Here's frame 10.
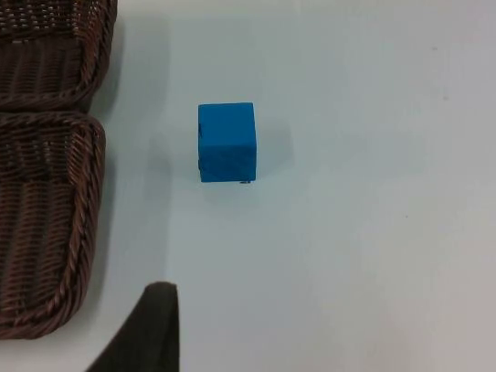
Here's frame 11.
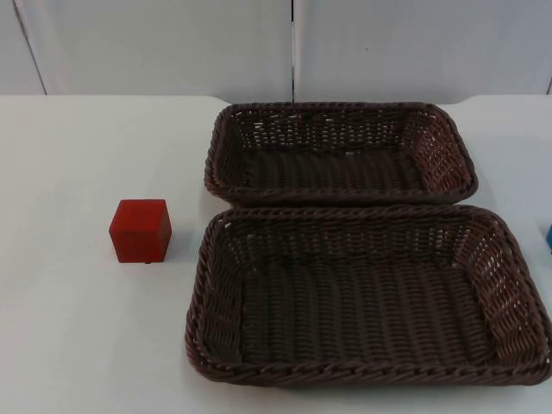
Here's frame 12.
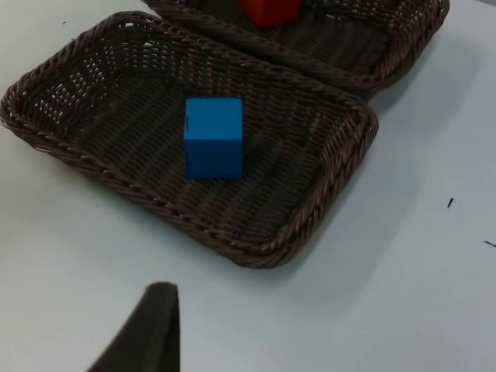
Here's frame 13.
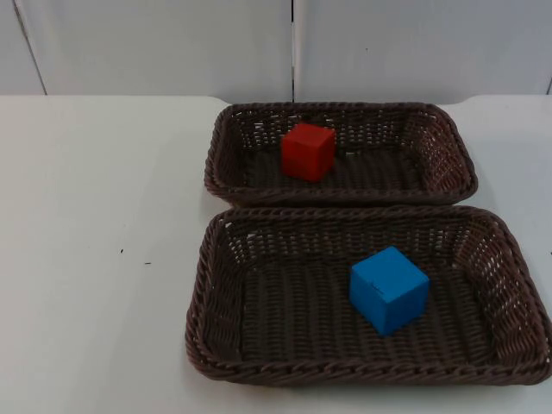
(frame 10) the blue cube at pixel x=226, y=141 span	2.7 inches
